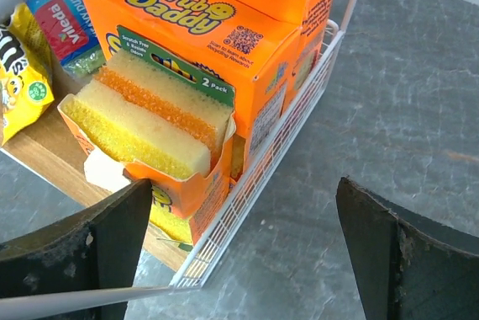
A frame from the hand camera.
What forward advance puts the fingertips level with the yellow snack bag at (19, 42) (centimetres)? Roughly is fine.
About 16cm.
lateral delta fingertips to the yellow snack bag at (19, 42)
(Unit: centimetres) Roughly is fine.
Probably 19cm left.
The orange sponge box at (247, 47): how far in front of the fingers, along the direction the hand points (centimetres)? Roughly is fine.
About 3cm.
